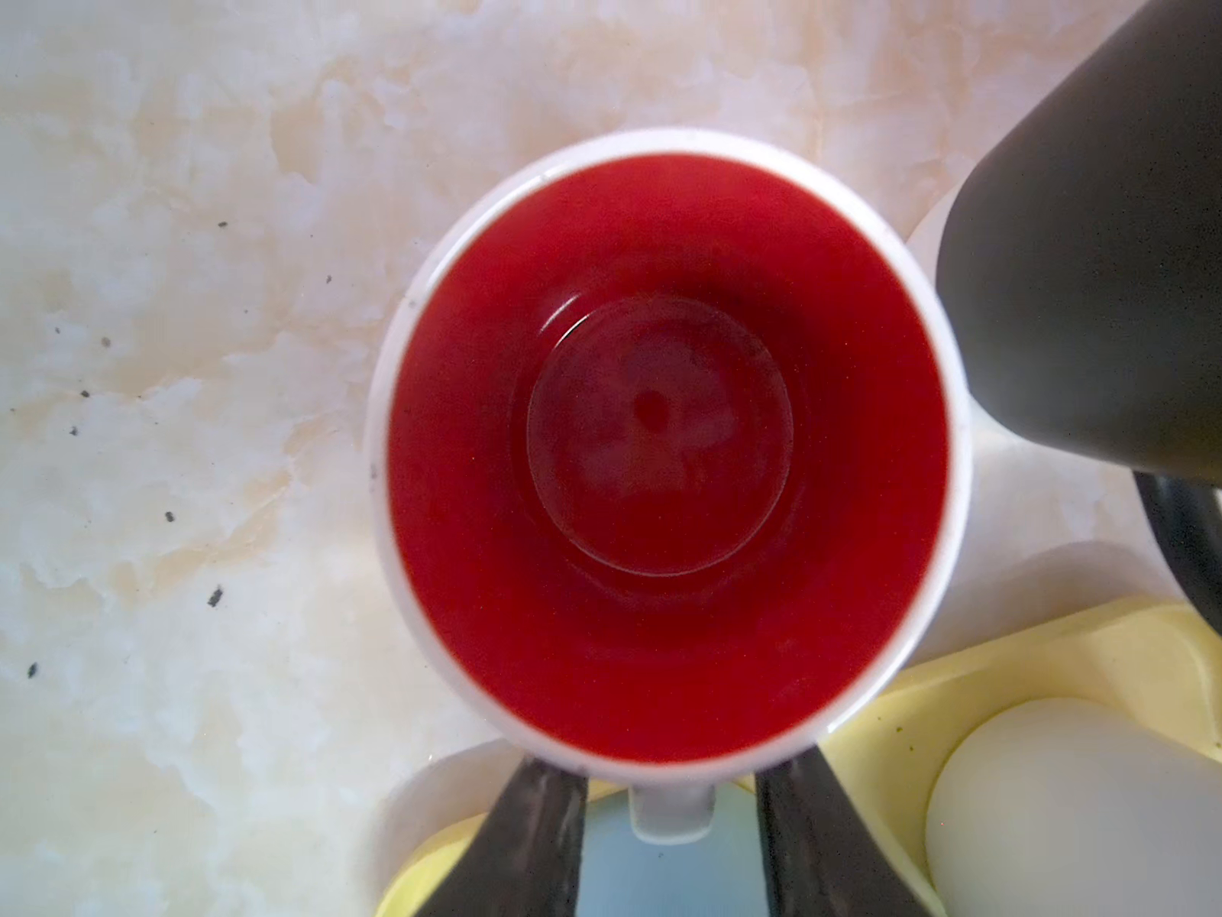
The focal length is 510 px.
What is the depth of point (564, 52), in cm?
14.4
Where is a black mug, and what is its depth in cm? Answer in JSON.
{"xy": [1165, 253], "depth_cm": 6.7}
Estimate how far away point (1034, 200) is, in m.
0.092
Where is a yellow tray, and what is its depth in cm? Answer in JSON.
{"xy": [1134, 654], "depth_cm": 15.4}
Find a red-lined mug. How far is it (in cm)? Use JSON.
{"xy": [670, 403], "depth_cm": 13.5}
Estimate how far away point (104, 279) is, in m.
0.142
